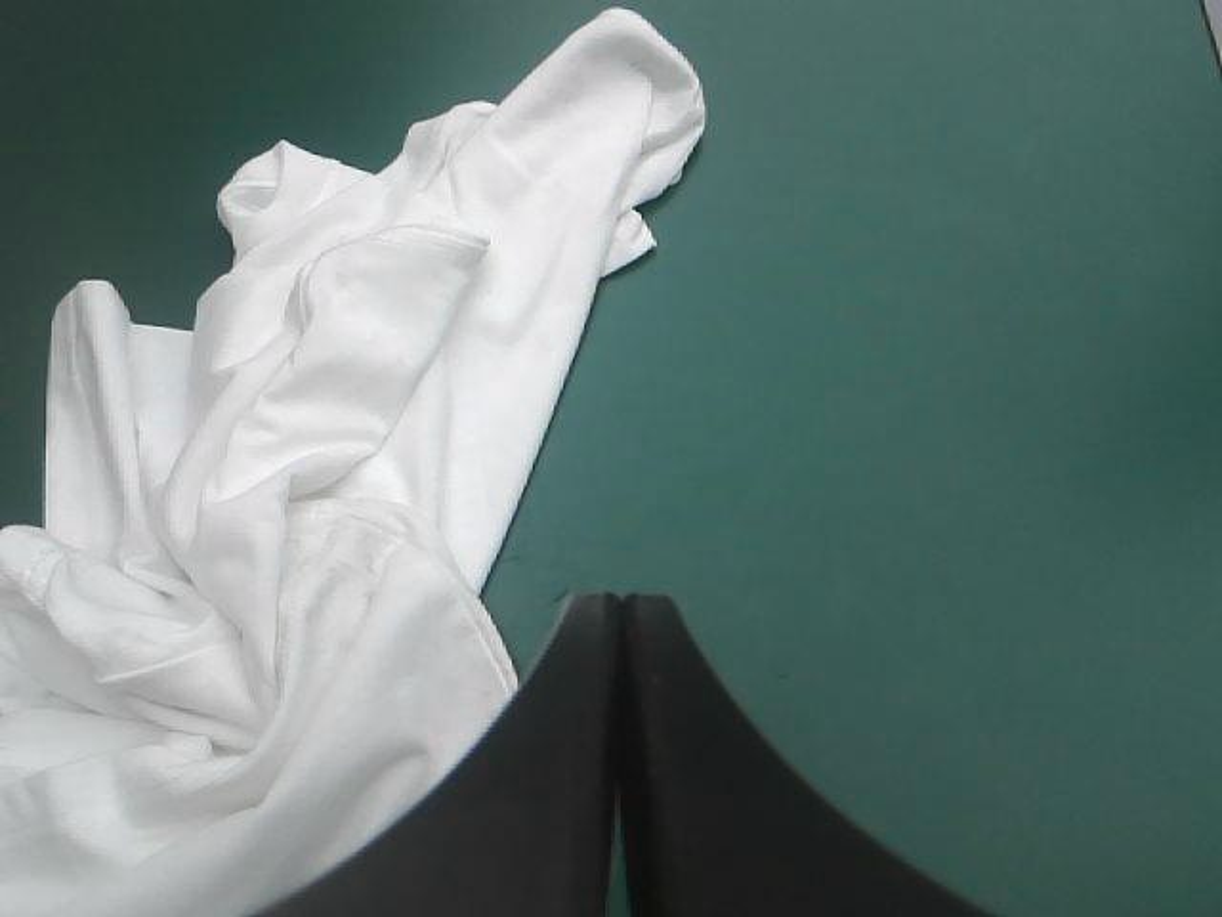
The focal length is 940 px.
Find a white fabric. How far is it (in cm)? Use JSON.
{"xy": [252, 654], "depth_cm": 33.4}
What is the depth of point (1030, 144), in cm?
44.8
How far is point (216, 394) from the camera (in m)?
0.380
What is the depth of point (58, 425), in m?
0.377
